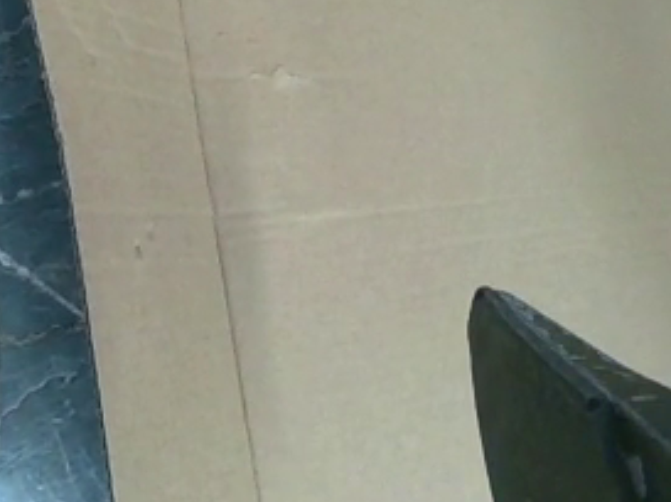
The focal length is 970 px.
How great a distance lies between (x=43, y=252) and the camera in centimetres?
25.1

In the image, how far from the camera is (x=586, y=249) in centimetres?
30.9

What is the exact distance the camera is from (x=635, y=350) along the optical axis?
31.3 cm

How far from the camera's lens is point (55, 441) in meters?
0.255

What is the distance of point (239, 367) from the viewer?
0.222 metres

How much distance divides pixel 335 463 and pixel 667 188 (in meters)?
0.169

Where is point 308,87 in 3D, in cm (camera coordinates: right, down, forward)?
(-0.7, -4.3, 25.2)

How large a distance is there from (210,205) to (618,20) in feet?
0.612

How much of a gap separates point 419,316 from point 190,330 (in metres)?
0.073

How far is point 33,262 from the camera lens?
0.249 m

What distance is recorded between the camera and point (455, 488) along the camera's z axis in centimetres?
25.9

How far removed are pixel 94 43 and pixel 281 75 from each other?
0.054m

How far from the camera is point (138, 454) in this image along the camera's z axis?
0.650ft

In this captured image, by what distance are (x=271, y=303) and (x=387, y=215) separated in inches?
1.85

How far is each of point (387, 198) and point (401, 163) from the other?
1.2cm

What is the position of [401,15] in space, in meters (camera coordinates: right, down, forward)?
(0.019, -0.068, 0.280)

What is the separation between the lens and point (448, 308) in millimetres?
270

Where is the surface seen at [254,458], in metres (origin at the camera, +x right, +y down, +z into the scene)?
(-0.019, 0.047, 0.220)
